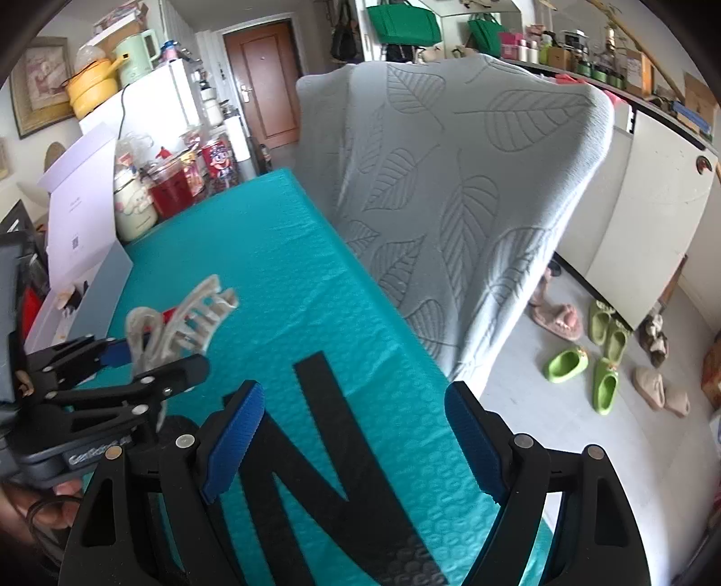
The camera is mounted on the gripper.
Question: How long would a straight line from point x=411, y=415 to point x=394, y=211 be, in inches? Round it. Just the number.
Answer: 13

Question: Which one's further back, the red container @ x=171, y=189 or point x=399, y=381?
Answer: red container @ x=171, y=189

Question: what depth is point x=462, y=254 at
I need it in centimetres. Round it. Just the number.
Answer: 31

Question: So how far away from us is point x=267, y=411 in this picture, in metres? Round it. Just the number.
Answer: 0.17

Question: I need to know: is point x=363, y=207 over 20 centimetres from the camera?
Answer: Yes

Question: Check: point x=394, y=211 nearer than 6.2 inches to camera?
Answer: No

